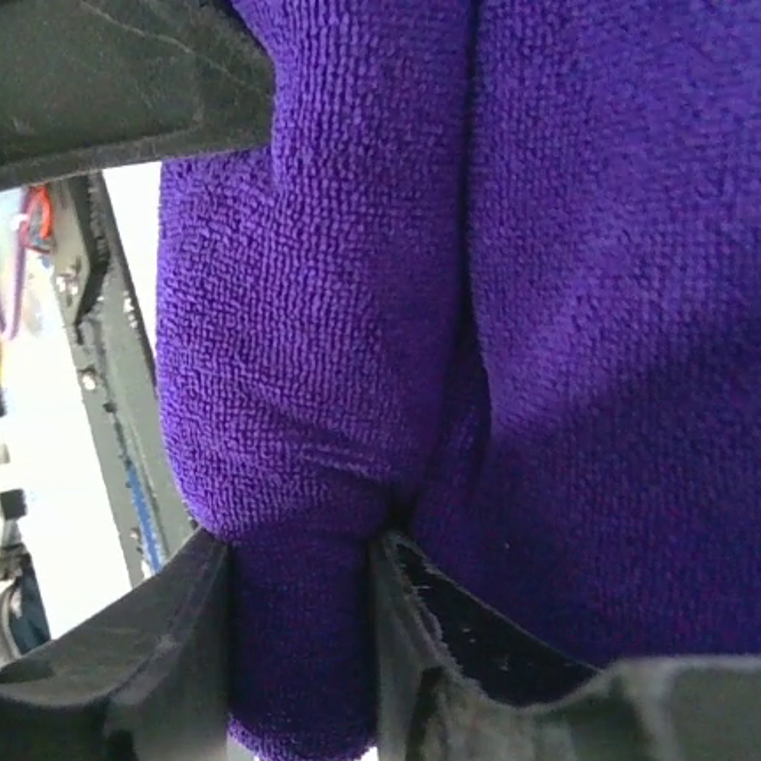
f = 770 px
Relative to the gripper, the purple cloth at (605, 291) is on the right.
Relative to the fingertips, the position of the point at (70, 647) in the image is lower.
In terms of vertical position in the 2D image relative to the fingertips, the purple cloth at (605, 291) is further up.
